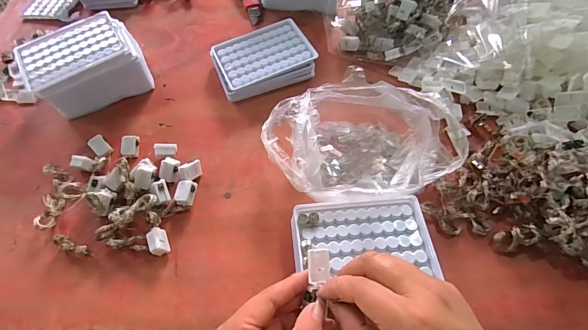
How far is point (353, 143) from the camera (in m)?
0.381
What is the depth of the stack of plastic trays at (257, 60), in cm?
50.3
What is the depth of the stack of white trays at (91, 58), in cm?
48.4
